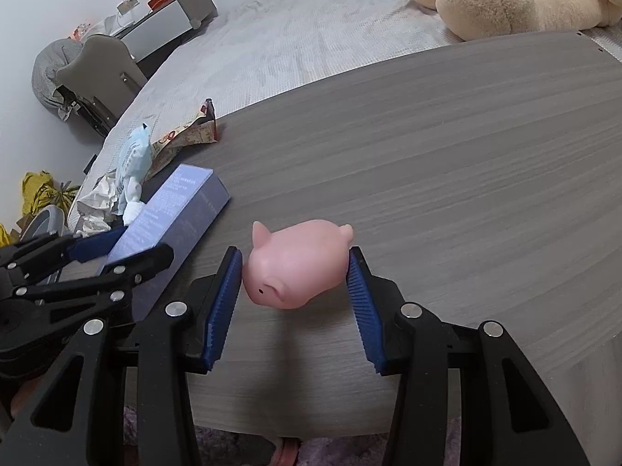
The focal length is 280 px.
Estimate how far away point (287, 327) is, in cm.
14.5
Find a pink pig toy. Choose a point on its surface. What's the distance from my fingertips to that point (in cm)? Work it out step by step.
Where the fingertips would meet: pixel (294, 269), depth: about 12.9 cm
Pink pig toy: pixel (299, 271), depth: about 10.6 cm
Forward = object depth - fingertip depth = 10.6 - 12.9 = -2.3 cm
Right of the fingertips: about 0.1 cm
Down from the fingertips: about -0.6 cm
Straight-line distance = sqrt(forward^2 + right^2 + down^2) = sqrt((-2.3)^2 + 0.1^2 + (-0.6)^2) = 2.4 cm
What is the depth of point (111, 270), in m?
0.132
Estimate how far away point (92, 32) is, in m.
1.023
